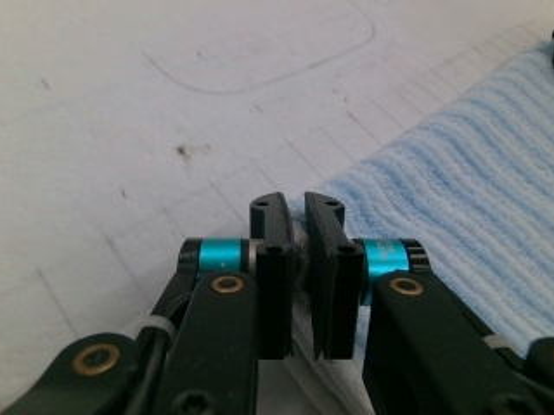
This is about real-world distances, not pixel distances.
(1) The spot at (59, 63) is how far from the spot at (530, 89)?
Solution: About 25.5 centimeters, straight-line.
(2) Estimate the camera's range to the spot at (530, 89).
Solution: I'd estimate 23.3 centimeters.
(3) For this image, determine the depth of the spot at (23, 189).
Solution: The depth is 11.1 centimeters.
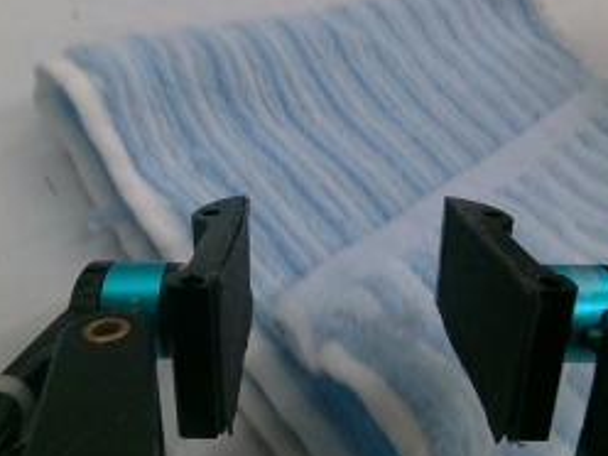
(4) The spot at (177, 23) is how far from the spot at (266, 99)?
Solution: About 4.6 centimeters, straight-line.
(5) Estimate the camera's range to the spot at (128, 28).
Solution: I'd estimate 17.9 centimeters.
(6) For this image, determine the depth of the spot at (266, 99).
Solution: The depth is 18.1 centimeters.
